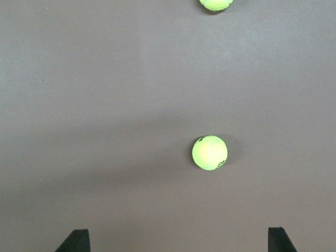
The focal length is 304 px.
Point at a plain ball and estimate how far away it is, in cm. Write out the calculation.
Pixel: (210, 152)
Opposite edges: (191, 153), (228, 153)
Apparent size = 228 − 191 = 37 px
Physical size ≈ 7.3 cm
Distance from the camera = focal length × physical size ÷ apparent size = 304 × 7.3 ÷ 37 = 60.0 cm
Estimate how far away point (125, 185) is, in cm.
63.9
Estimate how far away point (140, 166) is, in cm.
63.2
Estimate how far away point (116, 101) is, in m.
0.61
